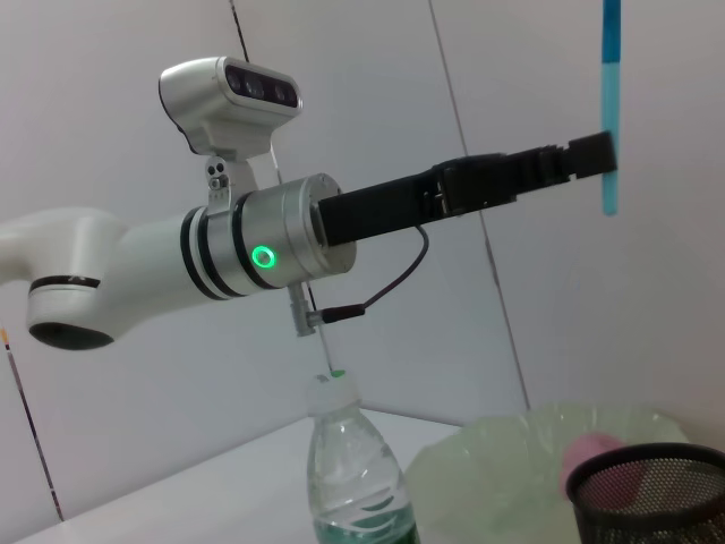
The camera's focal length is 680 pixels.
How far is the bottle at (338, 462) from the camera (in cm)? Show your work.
Actual span ≈ 5.2 cm
Edge pixels: (306, 470), (391, 451)
Apparent span = √((391 - 306)² + (470 - 451)²) = 87 px
Depth = focal length × actual span / apparent span = 680 × 5.2 / 87 = 40.6 cm
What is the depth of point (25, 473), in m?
0.840
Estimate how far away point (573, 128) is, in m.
0.571
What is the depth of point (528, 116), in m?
0.607
